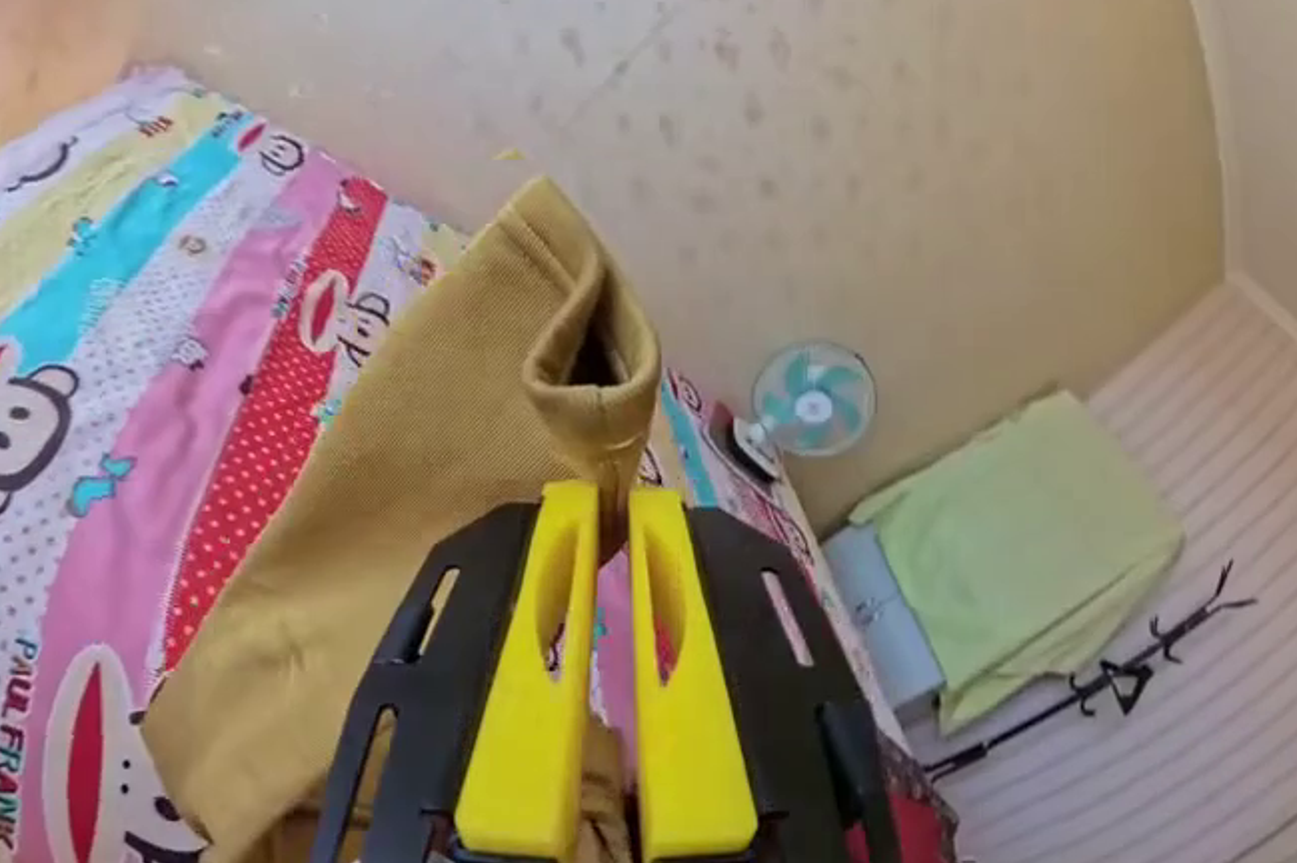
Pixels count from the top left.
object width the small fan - 0.37 metres.
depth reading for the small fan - 1.57 metres.
